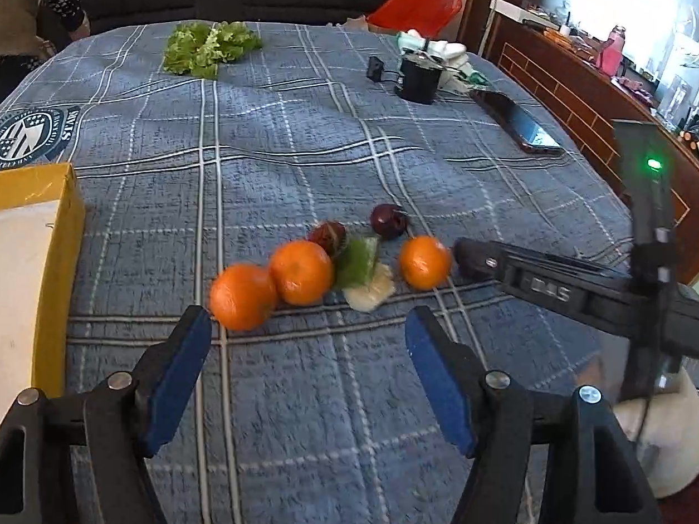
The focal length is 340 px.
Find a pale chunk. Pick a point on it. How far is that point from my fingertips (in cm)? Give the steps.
Where the fingertips would meet: pixel (308, 309), depth: about 13.1 cm
Pale chunk: pixel (370, 290), depth: about 19.7 cm
Forward = object depth - fingertip depth = 19.7 - 13.1 = 6.6 cm
Right of the fingertips: about 3.6 cm
Down from the fingertips: about 0.7 cm
Total distance = sqrt(forward^2 + right^2 + down^2) = sqrt(6.6^2 + 3.6^2 + 0.7^2) = 7.6 cm
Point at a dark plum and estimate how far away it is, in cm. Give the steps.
Pixel: (388, 221)
Edge pixels: (389, 204), (389, 240)
Apparent size = 240 - 204 = 36 px
Physical size: about 2.6 cm
Distance = focal length * physical size / apparent size = 340 * 2.6 / 36 = 24.6 cm
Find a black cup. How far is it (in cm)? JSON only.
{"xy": [420, 78], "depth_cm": 39.3}
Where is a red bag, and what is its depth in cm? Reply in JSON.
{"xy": [418, 1], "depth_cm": 96.3}
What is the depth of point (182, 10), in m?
1.154
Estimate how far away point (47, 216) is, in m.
0.217
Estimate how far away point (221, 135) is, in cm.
31.2
